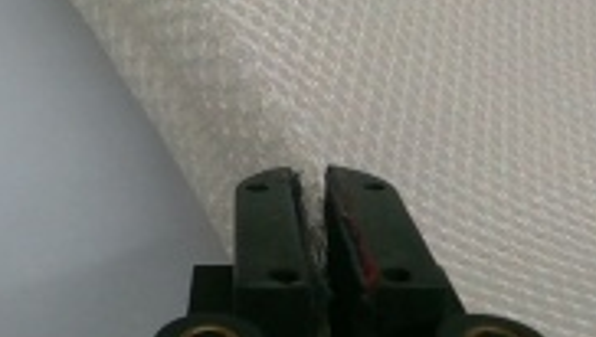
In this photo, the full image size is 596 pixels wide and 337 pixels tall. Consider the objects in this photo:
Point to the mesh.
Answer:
(463, 44)

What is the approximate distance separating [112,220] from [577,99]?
0.402 ft

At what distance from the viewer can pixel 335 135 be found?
15.9 cm

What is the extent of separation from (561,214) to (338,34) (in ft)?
0.220

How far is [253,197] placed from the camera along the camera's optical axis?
101mm

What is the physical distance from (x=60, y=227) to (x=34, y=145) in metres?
0.021

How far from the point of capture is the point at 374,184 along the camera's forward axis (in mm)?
110

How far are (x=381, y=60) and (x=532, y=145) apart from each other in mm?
42

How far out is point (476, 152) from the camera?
17.2cm

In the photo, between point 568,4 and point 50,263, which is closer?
point 50,263

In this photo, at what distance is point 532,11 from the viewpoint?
20.1cm

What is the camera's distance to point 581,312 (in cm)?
14.9

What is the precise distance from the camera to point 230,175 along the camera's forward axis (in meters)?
0.134

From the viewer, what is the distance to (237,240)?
3.48 inches

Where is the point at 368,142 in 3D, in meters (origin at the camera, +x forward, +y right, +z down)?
(0.163, 0.015, -0.006)

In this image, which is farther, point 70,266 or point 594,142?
point 594,142

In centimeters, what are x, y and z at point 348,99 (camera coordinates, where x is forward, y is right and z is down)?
(16.7, 1.1, -1.6)
